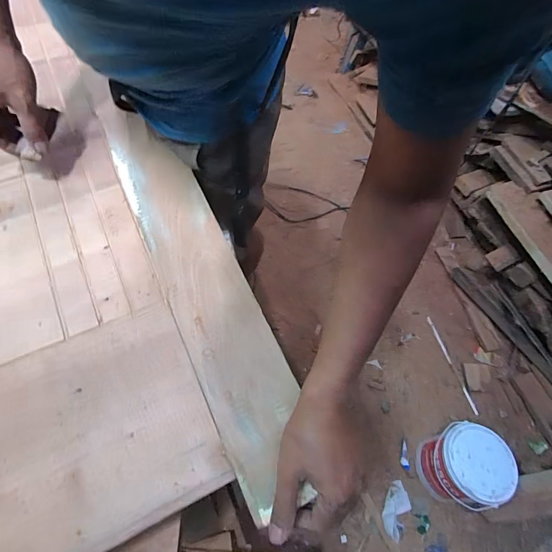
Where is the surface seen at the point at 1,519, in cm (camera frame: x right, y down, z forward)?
(-26.1, 23.2, 32.8)

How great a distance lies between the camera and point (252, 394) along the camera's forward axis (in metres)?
0.391

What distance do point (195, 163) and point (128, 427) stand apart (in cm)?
36.0

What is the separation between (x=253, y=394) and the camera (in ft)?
1.282

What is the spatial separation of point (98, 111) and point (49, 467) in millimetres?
523

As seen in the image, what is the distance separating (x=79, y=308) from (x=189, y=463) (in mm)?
231

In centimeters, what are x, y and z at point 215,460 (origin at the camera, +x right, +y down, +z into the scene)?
(-6.3, 19.3, 36.2)

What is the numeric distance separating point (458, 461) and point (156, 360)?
85.6 cm

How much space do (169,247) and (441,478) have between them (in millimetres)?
928

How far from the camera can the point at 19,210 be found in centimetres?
48.9

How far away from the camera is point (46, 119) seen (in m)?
0.458

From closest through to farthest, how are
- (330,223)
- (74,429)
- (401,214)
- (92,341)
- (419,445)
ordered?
1. (401,214)
2. (74,429)
3. (92,341)
4. (419,445)
5. (330,223)

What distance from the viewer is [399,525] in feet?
3.195

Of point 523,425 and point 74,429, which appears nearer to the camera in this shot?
point 74,429

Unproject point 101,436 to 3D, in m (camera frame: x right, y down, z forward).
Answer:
(-0.184, 0.169, 0.364)

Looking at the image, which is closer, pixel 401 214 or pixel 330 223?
pixel 401 214

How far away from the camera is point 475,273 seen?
137.5 cm

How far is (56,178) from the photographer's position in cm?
51.4

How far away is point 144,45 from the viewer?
0.343 meters

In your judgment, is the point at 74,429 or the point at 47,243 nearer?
the point at 74,429

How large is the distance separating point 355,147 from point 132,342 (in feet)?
5.109

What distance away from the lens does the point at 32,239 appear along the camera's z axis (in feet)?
1.541

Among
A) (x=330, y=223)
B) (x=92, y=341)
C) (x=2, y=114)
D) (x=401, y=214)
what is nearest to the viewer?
(x=401, y=214)
